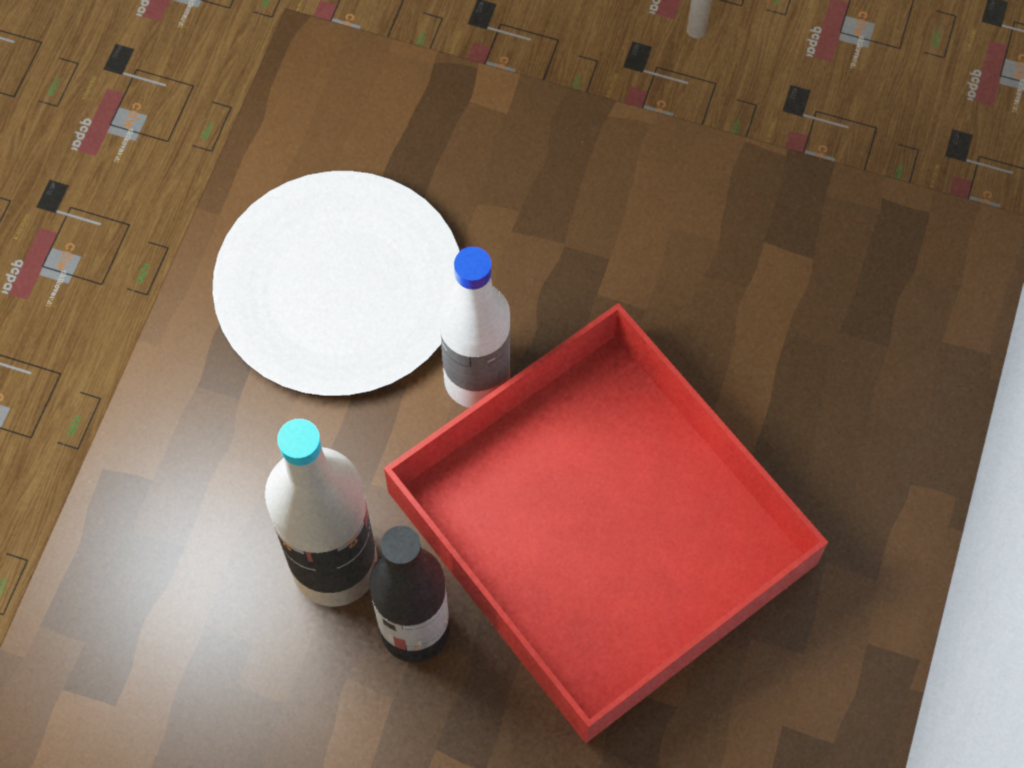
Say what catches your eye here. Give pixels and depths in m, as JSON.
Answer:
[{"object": "bin", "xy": [603, 519], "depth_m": 1.634}, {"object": "bottle", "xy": [474, 330], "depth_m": 1.539}]

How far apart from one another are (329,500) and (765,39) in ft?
4.724

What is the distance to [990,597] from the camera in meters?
1.381

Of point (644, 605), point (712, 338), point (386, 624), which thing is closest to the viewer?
point (386, 624)

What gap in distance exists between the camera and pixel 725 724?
1565mm

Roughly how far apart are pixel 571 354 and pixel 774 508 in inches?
8.94

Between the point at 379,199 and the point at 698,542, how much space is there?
44.3cm

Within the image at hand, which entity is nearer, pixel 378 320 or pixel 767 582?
pixel 767 582

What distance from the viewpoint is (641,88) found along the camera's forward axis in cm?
260.0

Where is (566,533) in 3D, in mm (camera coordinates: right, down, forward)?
(48, 132, 1629)

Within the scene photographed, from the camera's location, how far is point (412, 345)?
1687 millimetres

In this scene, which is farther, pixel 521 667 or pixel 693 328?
pixel 693 328

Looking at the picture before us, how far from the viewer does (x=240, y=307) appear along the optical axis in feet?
5.585

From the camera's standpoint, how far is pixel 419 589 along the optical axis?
143.8 centimetres

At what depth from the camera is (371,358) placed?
5.542 feet

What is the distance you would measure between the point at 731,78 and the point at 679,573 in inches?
46.03

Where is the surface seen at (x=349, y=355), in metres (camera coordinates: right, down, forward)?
(-0.149, -0.026, 1.694)

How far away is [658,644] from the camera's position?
5.214 feet
